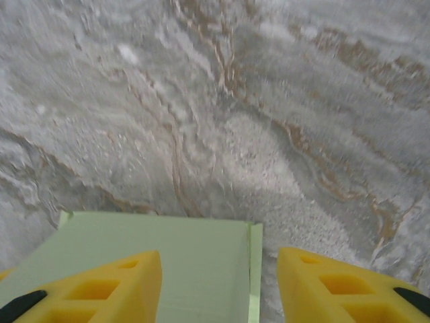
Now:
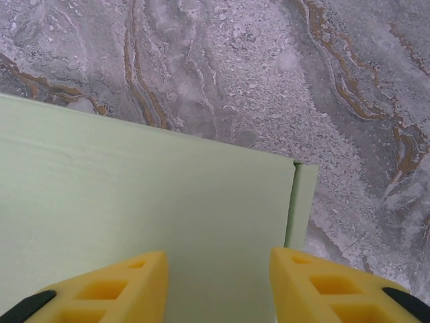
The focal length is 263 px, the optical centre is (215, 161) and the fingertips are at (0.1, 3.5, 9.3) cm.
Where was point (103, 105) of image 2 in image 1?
[163, 213]
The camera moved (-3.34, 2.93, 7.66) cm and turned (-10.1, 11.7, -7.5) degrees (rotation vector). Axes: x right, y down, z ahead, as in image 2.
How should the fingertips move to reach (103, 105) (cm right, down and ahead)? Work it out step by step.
Same point in image 1: (163, 213)
Lens distortion: small
With the camera's turn undone = (163, 213) rotated by (10.1, -11.7, 7.5) degrees = (102, 157)
Shift in y = 157 - 105 = 52 px
Pixels from centre = 157 - 161 = -4 px
Depth = (focal length * move down - pixels from centre * move ahead) / shift = (263 * 2.93 - (-4) * 7.66) / 52 = (770.59 - (-30.64)) / 52 = 801.23 / 52 = 15.4 cm
Right of the camera = (x - centre x) * depth / focal length = (103 - 215) * 15.4 / 263 = -6.6 cm
Down from the camera = (y - centre y) * depth / focal length = (105 - 161) * 15.4 / 263 = -3.3 cm
Offset = (right, down, depth) - fingertips = (-6.6, -3.3, 15.4) - (0.1, 3.5, 9.3) = (-6.7, -6.8, 6.1) cm
Between the fingers? no
